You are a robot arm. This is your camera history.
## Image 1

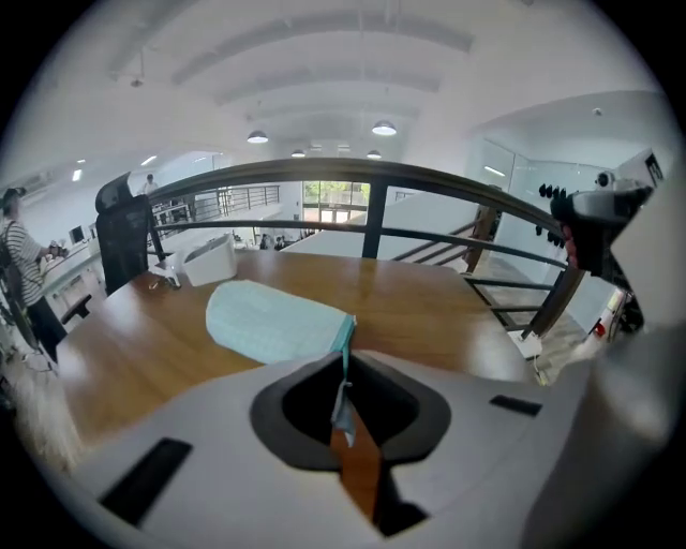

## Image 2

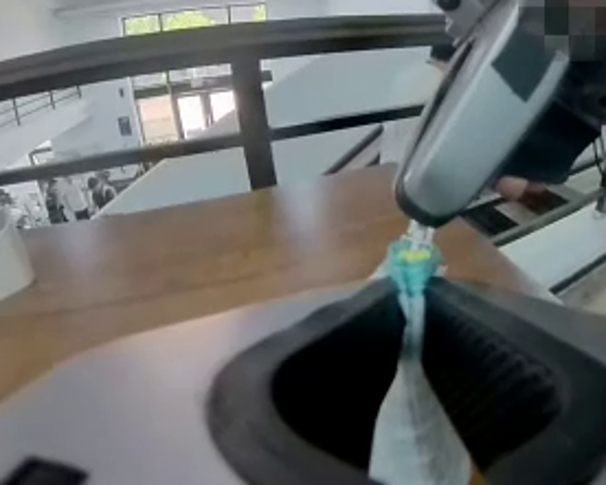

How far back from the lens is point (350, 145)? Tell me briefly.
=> About 2.273 metres from the camera.
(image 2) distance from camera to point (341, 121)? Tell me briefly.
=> Approximately 0.710 metres.
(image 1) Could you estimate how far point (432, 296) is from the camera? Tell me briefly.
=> About 0.318 metres.
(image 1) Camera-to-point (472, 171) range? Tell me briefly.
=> Somewhere near 2.201 metres.
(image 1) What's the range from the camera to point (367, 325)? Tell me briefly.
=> Close to 0.247 metres.
